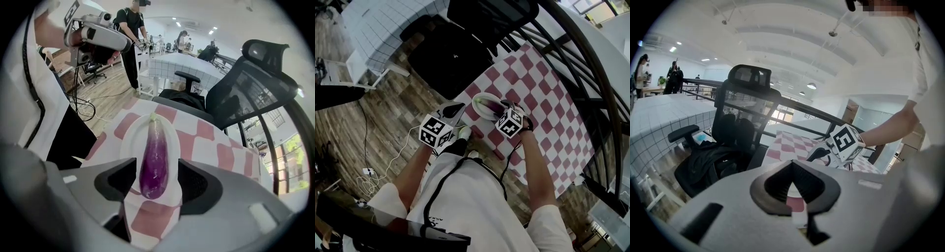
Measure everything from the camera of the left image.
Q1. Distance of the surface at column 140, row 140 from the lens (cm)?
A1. Roughly 16.9 cm from the viewpoint.

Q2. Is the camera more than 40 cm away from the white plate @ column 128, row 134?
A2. No

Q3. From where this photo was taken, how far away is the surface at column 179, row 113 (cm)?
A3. The camera is 23.6 cm from the surface at column 179, row 113.

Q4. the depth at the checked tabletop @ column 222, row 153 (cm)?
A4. Estimated at 16.8 cm.

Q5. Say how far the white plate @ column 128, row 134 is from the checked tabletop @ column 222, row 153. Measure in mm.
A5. roughly 266 mm

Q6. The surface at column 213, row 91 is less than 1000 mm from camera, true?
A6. Yes

